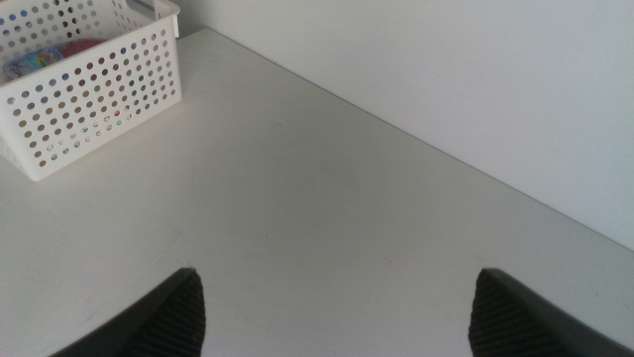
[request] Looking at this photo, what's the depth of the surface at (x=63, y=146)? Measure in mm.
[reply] It's 550 mm away.
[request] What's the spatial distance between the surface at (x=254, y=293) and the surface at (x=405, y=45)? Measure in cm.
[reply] Roughly 35.7 cm.
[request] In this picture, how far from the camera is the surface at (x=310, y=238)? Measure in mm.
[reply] Roughly 531 mm from the viewpoint.
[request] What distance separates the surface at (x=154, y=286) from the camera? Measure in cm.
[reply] 47.3 cm from the camera.
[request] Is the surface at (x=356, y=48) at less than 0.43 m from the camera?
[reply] no
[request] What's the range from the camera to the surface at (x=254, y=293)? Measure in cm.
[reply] I'd say 47.4 cm.
